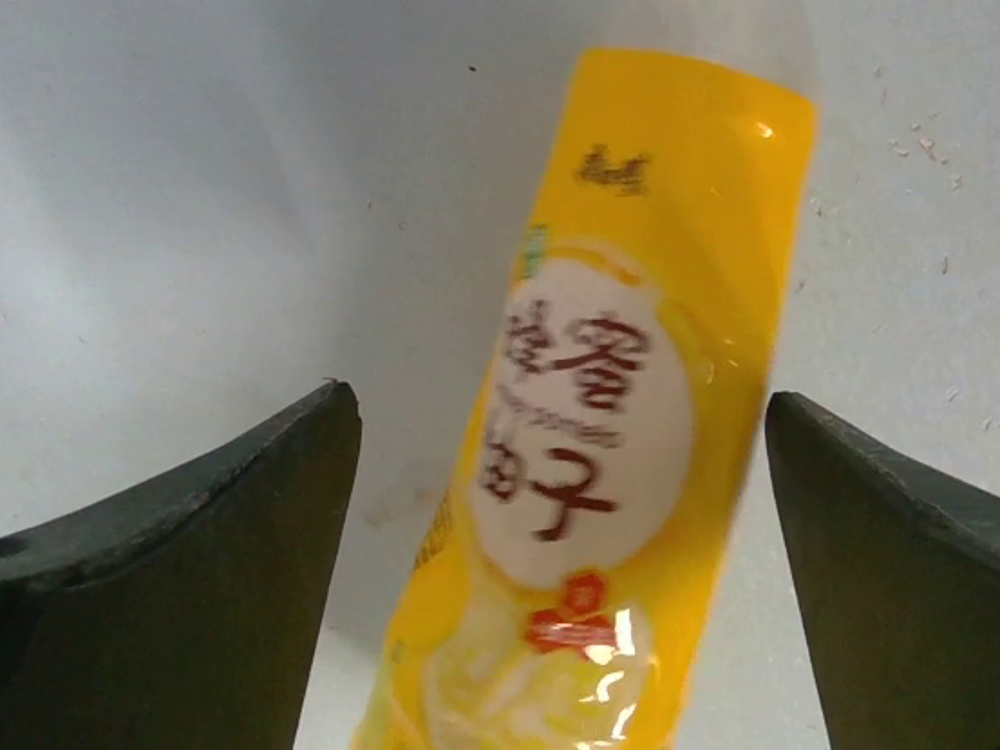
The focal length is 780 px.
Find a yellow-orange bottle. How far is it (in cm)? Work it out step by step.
Pixel: (545, 628)
Edges: (509, 297), (765, 374)
Size in pixels = √((765 - 509)² + (374 - 297)²) = 267 px
Real size ≈ 4.6 cm
Depth = focal length × real size / size in pixels = 780 × 4.6 / 267 = 13.4 cm
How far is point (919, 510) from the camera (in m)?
0.089
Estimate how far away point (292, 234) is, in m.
0.177
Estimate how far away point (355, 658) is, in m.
0.204
